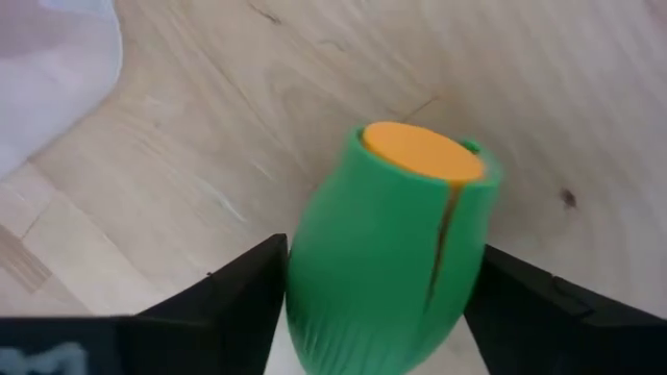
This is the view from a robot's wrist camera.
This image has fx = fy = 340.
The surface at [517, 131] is 0.0 inches above the table.
